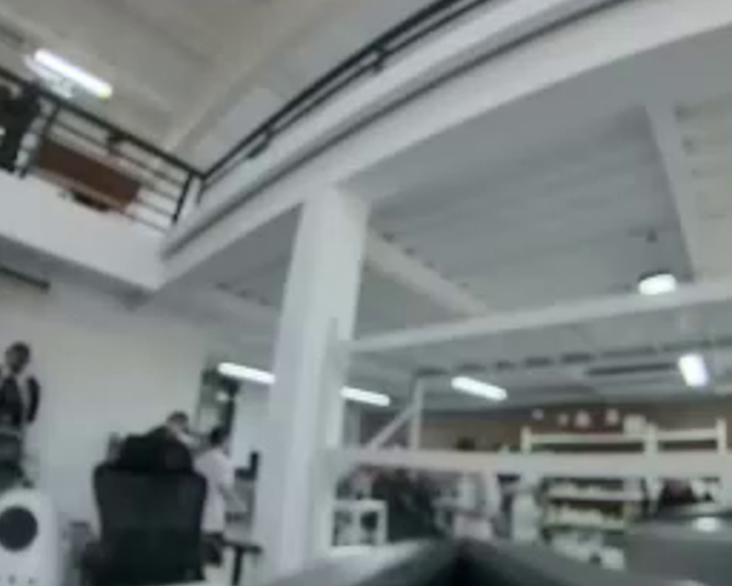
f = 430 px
Point [436, 92] has a depth from the camera of one hundred seventy-five centimetres.
The actual distance between point [135, 330] and point [436, 92] is close to four hundred twenty-nine centimetres.
Measured from the camera, point [315, 530] is one hundred fifty-six centimetres away.
The distance between the lens and point [124, 495] is one hundred sixty-four centimetres.
Seen from the camera, point [696, 55] lies at a depth of one hundred three centimetres.
Subtracting the depth of point [195, 487] from that of point [135, 330] gives two hundred eighty-six centimetres.
